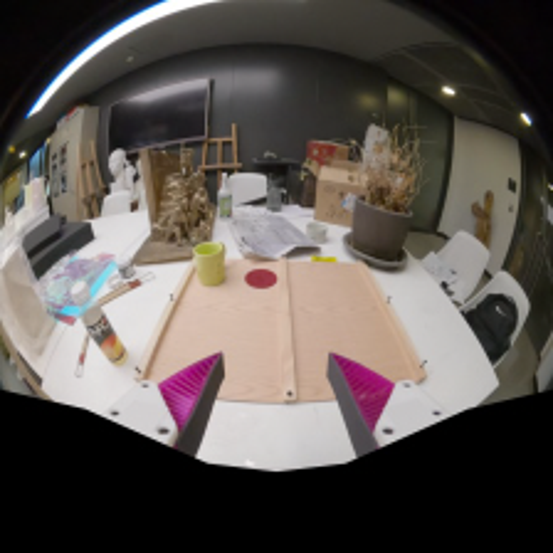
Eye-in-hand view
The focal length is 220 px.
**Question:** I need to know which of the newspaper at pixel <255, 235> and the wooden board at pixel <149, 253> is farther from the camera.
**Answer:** the newspaper

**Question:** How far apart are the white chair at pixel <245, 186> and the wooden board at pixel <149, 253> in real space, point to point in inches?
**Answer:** 52.9 inches

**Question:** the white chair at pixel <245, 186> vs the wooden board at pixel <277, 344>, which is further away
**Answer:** the white chair

